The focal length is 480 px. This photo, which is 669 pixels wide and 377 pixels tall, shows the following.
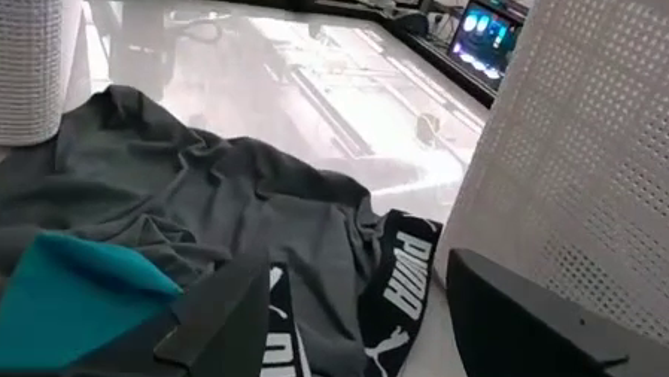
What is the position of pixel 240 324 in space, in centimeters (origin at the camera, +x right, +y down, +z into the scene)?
(-1.4, 2.0, 7.1)

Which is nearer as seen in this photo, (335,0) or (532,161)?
(532,161)

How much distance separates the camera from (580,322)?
0.070 metres

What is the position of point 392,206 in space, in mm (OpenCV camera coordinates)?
(45, 14, 377)

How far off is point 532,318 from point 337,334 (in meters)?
0.193

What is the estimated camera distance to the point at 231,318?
0.224ft

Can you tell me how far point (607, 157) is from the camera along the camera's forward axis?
8.55 inches

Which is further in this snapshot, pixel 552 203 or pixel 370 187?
pixel 370 187

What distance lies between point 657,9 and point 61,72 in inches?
12.65

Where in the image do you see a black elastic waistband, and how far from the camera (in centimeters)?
[395, 291], 28.5 centimeters

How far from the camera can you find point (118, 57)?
45.5 cm

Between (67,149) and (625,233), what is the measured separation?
1.060 ft

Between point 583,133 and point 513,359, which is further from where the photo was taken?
point 583,133

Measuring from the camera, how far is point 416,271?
30.7 centimetres

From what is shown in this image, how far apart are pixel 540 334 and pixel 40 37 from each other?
1.005 feet

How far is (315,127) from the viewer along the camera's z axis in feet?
1.471

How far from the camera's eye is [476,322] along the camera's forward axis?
0.292ft

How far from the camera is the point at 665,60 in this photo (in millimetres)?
192
